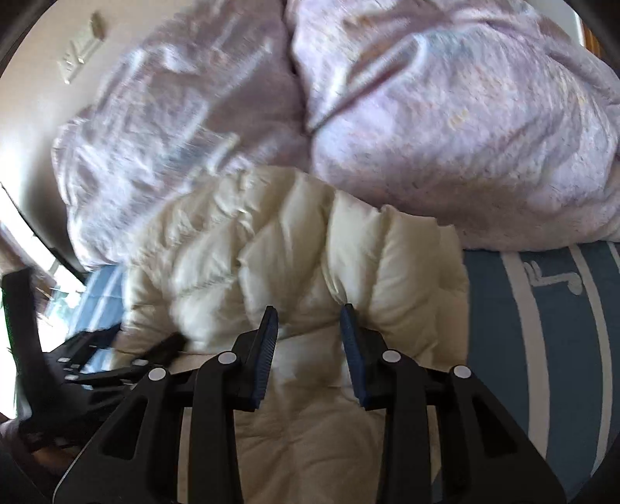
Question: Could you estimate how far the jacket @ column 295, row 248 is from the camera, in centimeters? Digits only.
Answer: 11.9

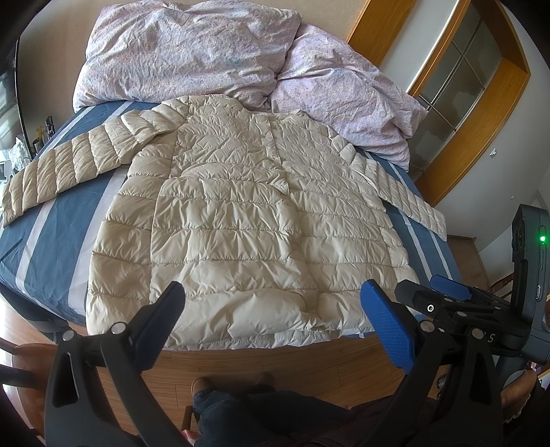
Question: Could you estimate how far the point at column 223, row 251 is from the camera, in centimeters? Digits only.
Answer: 23.9

